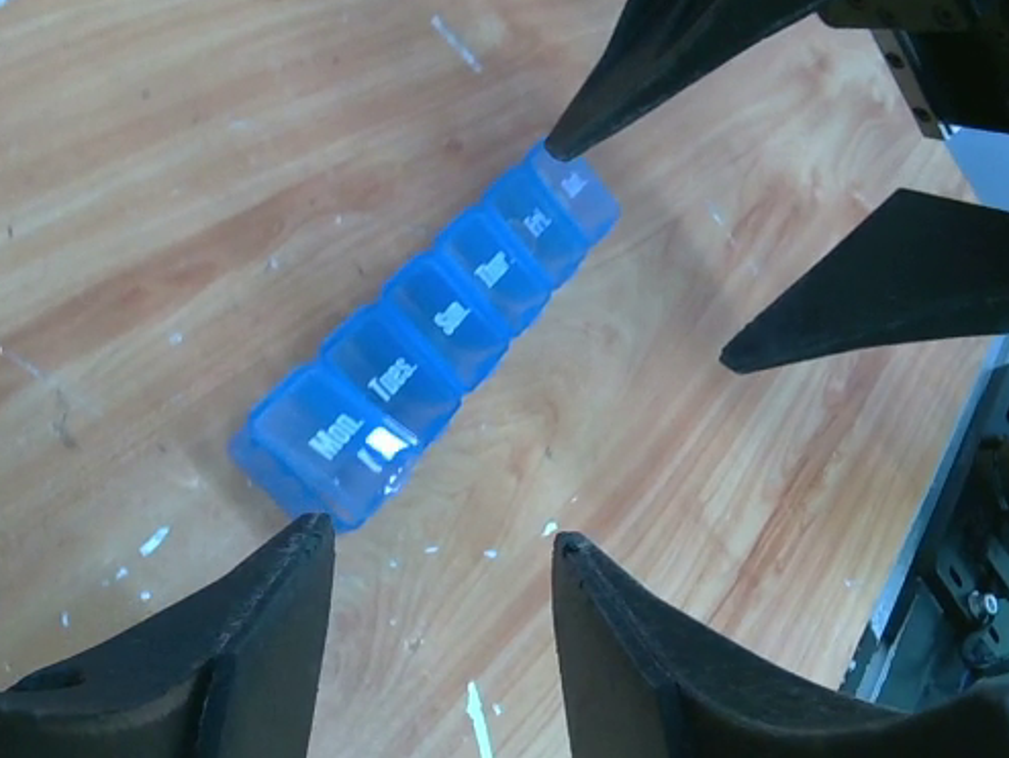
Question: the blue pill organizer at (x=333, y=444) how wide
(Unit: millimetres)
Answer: 38 millimetres

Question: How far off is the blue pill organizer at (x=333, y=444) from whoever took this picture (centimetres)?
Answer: 19.4 centimetres

